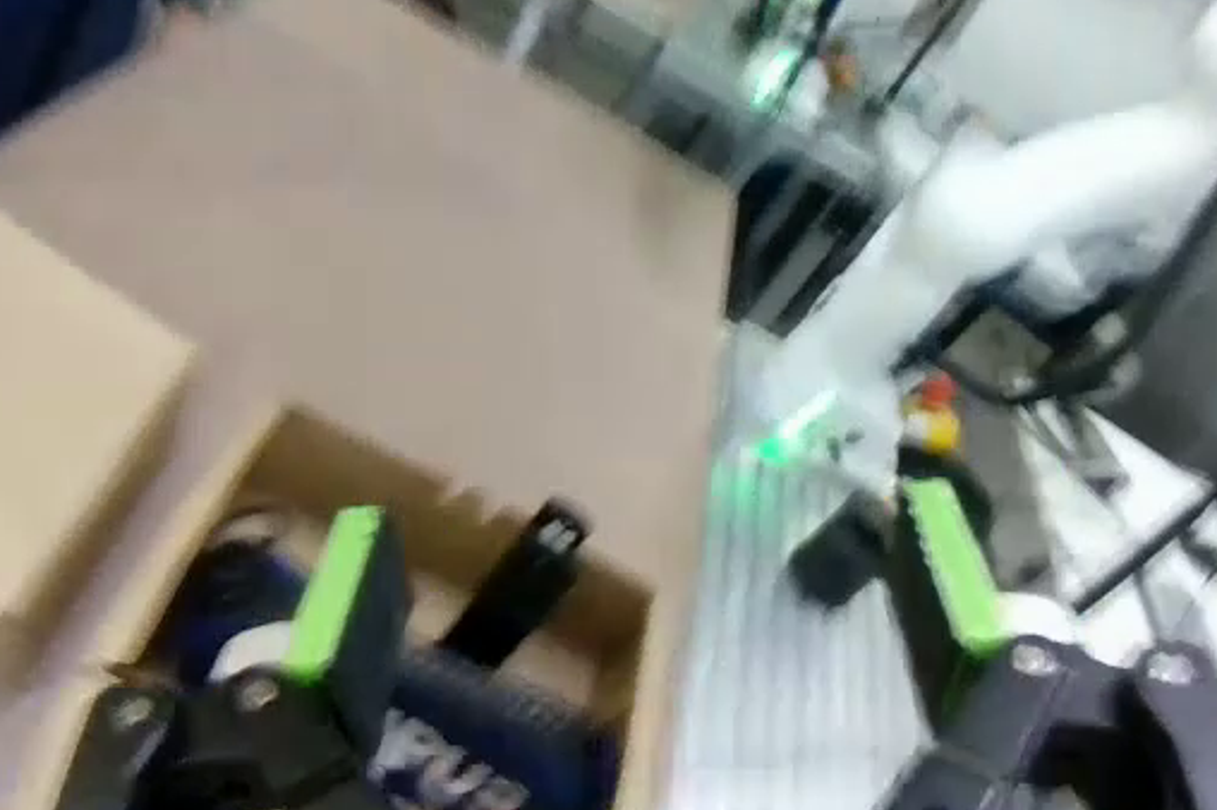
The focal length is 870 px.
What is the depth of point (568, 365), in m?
0.681
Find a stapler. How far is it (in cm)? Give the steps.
Location: (521, 576)
Edge pixels: (491, 566), (553, 612)
Apparent size = √((553 − 491)² + (612 − 566)²) = 77 px
True size ≈ 3.7 cm
Distance from the camera = focal length × true size ÷ apparent size = 870 × 3.7 ÷ 77 = 41.8 cm
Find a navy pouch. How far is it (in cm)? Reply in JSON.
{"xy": [470, 746], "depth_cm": 33.6}
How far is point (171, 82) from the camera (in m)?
0.667
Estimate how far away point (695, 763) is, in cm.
61.2
